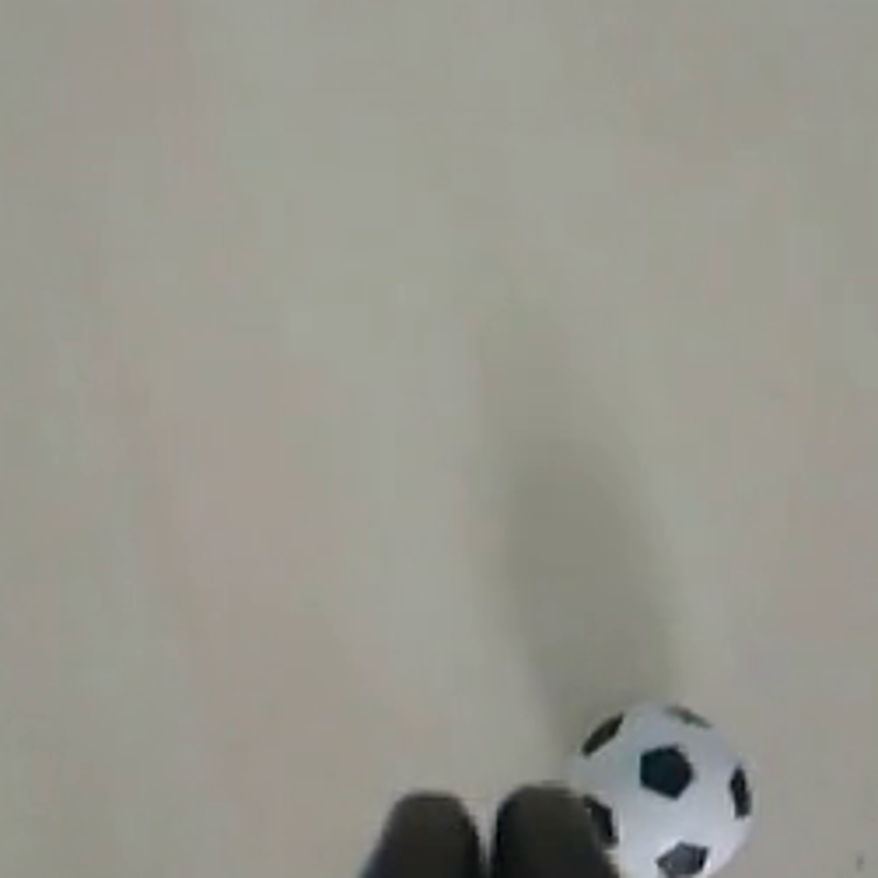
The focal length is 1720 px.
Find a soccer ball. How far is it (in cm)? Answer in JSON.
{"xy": [659, 774], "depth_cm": 32.7}
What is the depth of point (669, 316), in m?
0.398
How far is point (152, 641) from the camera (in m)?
0.354
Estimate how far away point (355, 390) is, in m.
0.379
